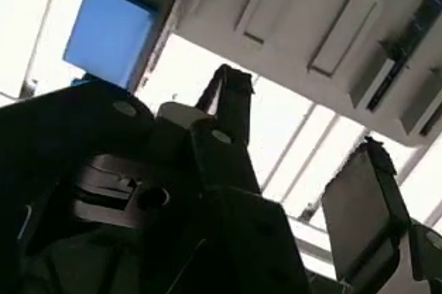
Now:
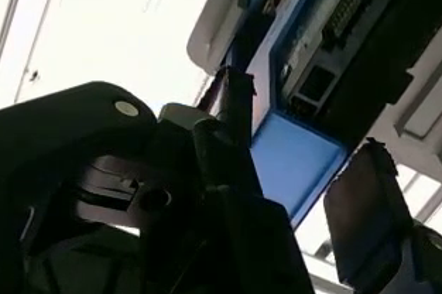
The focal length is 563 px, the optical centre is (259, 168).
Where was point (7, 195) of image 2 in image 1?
on the gripper
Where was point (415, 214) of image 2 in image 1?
hidden
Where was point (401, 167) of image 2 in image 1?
[320, 108]
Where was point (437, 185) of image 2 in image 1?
[356, 127]
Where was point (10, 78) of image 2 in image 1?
out of view
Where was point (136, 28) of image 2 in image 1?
out of view
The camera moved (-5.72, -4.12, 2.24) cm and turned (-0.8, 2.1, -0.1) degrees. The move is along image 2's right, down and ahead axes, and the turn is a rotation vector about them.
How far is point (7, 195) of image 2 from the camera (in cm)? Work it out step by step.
In image 1: it moves with the camera, so can't triangulate
Estimated depth ≈ 7.5 cm
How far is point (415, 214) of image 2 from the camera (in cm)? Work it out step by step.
In image 1: hidden, so can't triangulate
Estimated depth ≈ 34.5 cm
